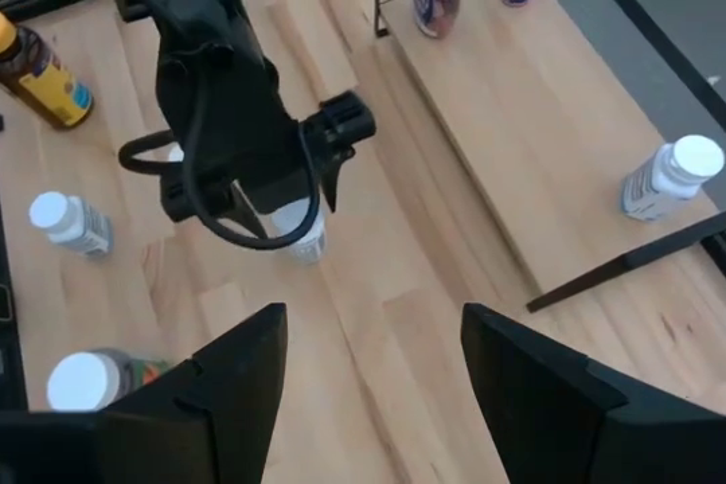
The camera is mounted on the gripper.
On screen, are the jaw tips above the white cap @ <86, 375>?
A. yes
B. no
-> A
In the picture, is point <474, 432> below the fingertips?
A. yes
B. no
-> A
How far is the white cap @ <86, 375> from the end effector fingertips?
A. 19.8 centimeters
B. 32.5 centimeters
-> B
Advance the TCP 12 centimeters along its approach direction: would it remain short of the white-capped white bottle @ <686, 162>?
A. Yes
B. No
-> A
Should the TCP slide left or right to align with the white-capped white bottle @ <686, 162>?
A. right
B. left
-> A
